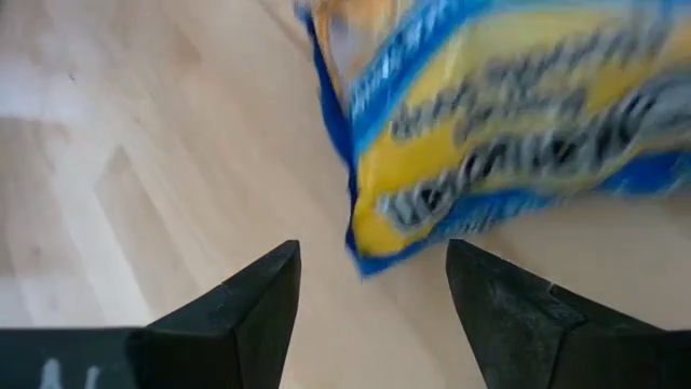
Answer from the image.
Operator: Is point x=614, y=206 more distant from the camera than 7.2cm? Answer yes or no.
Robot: Yes
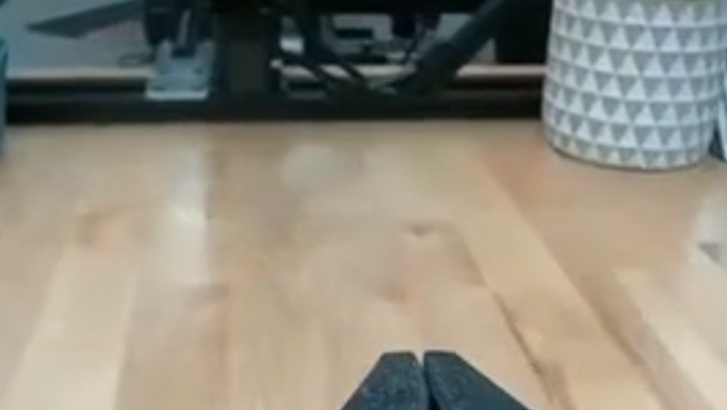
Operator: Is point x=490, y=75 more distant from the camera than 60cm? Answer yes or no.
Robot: Yes
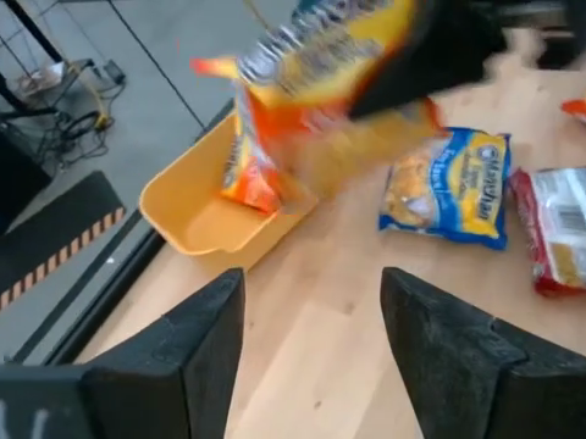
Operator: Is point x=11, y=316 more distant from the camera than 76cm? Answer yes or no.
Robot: Yes
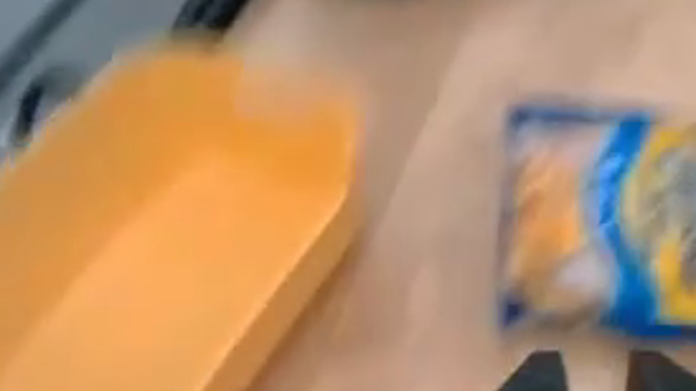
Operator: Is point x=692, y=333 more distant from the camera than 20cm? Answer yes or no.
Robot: Yes
